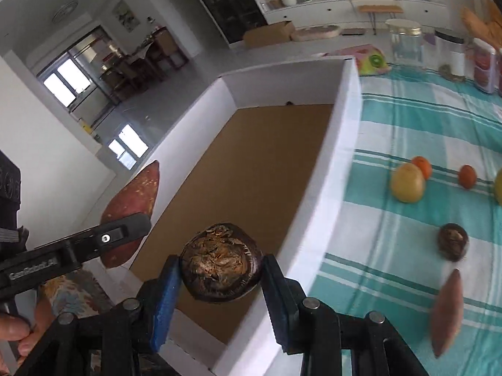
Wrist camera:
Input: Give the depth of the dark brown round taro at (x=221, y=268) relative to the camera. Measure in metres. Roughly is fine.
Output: 0.10m.
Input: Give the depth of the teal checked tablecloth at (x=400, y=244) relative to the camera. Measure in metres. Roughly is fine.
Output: 0.19m.
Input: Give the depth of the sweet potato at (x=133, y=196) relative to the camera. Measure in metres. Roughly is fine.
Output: 0.17m.
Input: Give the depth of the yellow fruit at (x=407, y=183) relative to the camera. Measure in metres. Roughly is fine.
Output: 0.19m.
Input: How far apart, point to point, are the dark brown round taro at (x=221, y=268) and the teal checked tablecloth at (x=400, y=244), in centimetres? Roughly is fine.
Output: Roughly 23cm.
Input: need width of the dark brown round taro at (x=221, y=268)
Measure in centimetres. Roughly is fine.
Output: Around 4cm, I'd say.
